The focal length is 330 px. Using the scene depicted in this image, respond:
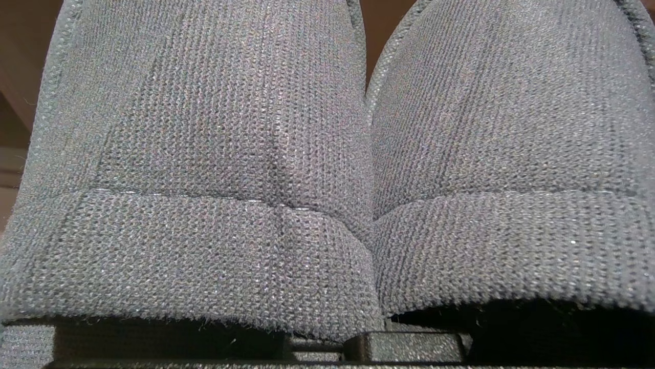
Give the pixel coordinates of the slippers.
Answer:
(327, 169)

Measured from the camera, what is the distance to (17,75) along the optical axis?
63.5cm
